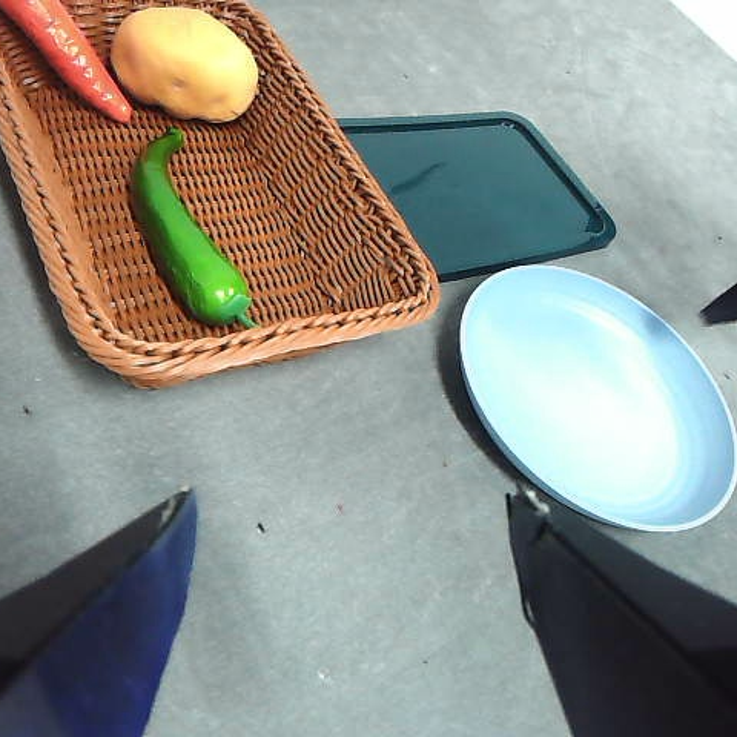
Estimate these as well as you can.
The sideways correction needed to align the end effector with the brown wicker basket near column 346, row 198 is 0.6 centimeters to the left.
The sideways correction needed to align the end effector with the dark-green pepper is 9.0 centimeters to the left.
The sideways correction needed to align the end effector with the potato is 10.2 centimeters to the left.
The sideways correction needed to align the end effector with the carrot is 16.8 centimeters to the left.
Moving straight along its axis, the tool tip reaches the level of the carrot after 32.9 centimeters.
The camera sees the brown wicker basket at a depth of 42.1 centimeters.
